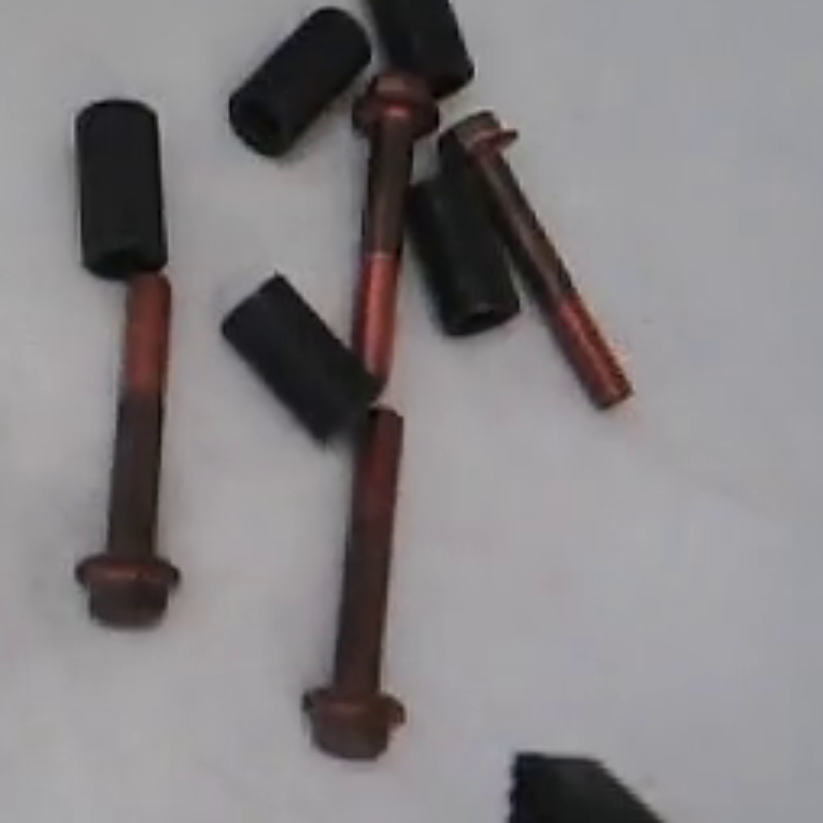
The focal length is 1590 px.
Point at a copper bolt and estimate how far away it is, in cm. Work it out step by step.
Location: (398, 114)
Edge pixels: (393, 369), (397, 72)
Size in the image = √((397 - 393)² + (369 - 72)²) = 297 px
Actual size ≈ 6.6 cm
Depth = focal length · actual size / size in the image = 1590 · 6.6 / 297 = 35.3 cm
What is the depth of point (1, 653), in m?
0.293
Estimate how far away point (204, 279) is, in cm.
33.3
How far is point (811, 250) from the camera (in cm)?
39.3
